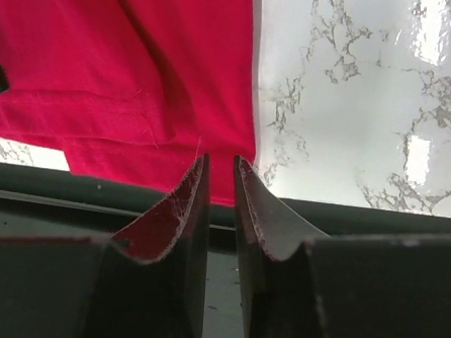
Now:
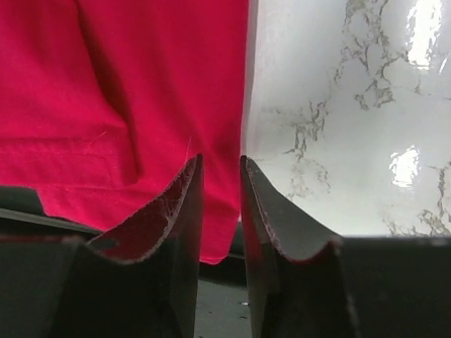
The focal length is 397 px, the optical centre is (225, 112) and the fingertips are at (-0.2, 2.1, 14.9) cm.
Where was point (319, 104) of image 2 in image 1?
[294, 80]
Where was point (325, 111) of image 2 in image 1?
[300, 86]
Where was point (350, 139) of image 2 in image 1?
[323, 110]
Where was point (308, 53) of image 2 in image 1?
[283, 34]
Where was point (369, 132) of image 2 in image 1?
[340, 103]
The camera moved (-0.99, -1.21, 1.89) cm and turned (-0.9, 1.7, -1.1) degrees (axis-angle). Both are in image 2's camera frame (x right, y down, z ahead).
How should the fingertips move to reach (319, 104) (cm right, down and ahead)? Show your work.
Same point in image 1: (294, 80)
Lens distortion: small
With the camera's turn undone = (294, 80) rotated by (0.9, -1.7, 1.1) degrees = (283, 75)
Parallax in x = 283 - 319 = -36 px
Pixels from centre = 283 - 225 = 58 px
Depth = (focal length × move right - pixels from centre × move ahead) / parallax = (397 × (-0.99) - 58 × 1.89) / (-36) = (-393.03 - 109.62) / (-36) = -502.65 / (-36) = 14.0 cm
Right of the camera = (x - centre x) × depth / focal length = (319 - 225) × 14.0 / 397 = 3.3 cm
Down from the camera = (y - centre y) × depth / focal length = (104 - 112) × 14.0 / 397 = -0.3 cm
From the fingertips = (right, down, depth) - fingertips = (3.3, -0.3, 14.0) - (-0.2, 2.1, 14.9) = (3.5, -2.4, -0.9) cm
Between the fingers? no
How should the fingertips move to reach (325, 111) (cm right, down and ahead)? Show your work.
Same point in image 1: (300, 86)
Lens distortion: small
With the camera's turn undone = (300, 86) rotated by (0.9, -1.7, 1.1) degrees = (288, 81)
Parallax in x = 288 - 325 = -37 px
Pixels from centre = 288 - 225 = 63 px
Depth = (focal length × move right - pixels from centre × move ahead) / parallax = (397 × (-0.99) - 63 × 1.89) / (-37) = (-393.03 - 119.07) / (-37) = -512.1 / (-37) = 13.8 cm
Right of the camera = (x - centre x) × depth / focal length = (325 - 225) × 13.8 / 397 = 3.5 cm
Down from the camera = (y - centre y) × depth / focal length = (111 - 112) × 13.8 / 397 = 0.0 cm
From the fingertips = (right, down, depth) - fingertips = (3.5, 0.0, 13.8) - (-0.2, 2.1, 14.9) = (3.7, -2.1, -1.1) cm
Between the fingers? no
